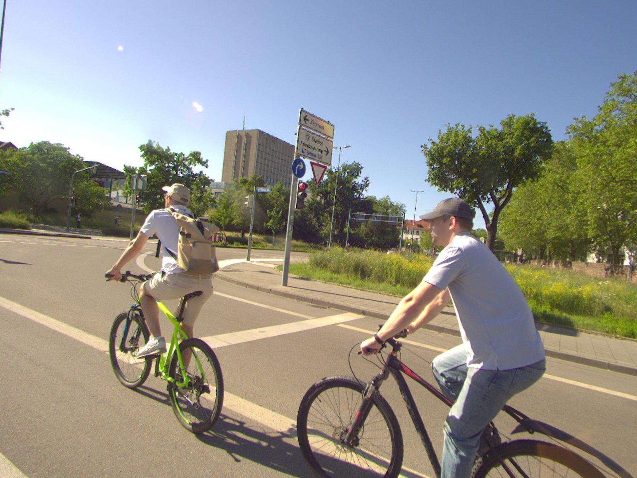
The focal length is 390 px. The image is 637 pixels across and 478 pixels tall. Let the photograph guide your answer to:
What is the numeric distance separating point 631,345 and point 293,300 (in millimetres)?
7932

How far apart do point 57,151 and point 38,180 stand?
3782 mm

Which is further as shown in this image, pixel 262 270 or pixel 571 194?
pixel 571 194

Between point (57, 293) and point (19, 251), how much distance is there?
781 centimetres

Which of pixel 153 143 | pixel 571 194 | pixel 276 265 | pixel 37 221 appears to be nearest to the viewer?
pixel 276 265

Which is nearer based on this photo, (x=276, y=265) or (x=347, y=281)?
(x=347, y=281)

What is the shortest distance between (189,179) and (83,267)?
4646 centimetres

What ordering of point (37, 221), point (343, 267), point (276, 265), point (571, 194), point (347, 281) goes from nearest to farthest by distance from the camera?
point (347, 281)
point (343, 267)
point (276, 265)
point (571, 194)
point (37, 221)

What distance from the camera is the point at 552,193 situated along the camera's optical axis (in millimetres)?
39130

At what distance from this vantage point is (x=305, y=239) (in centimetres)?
7908

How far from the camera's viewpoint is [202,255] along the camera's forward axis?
2.91 metres

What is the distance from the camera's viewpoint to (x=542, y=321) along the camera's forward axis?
178 cm

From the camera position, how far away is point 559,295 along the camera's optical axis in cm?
1134

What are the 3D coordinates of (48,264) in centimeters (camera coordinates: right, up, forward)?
(-775, -71, 1151)

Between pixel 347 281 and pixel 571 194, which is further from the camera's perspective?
pixel 571 194

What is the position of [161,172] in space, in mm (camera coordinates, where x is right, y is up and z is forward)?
(-20119, 8224, 51376)

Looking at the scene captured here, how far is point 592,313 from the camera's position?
10.9m

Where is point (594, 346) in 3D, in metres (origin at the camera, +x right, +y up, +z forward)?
(5.86, -2.20, 8.10)

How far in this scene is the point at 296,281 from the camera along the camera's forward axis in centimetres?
1371

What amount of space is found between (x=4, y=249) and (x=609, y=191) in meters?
42.7

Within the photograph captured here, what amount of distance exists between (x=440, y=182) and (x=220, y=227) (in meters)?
24.8

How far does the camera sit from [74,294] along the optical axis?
25.7ft

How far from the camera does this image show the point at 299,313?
878cm
